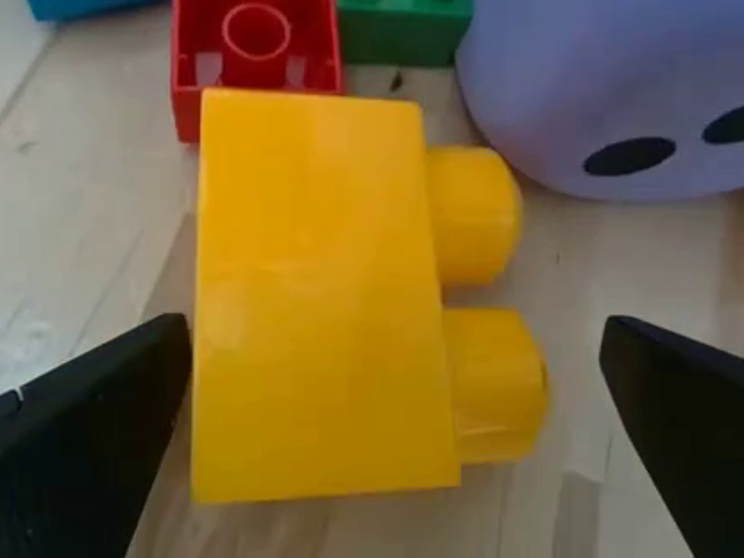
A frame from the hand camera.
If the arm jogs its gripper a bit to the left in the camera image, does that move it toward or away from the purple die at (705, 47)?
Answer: Away from.
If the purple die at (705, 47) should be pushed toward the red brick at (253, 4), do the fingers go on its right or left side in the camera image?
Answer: Right.
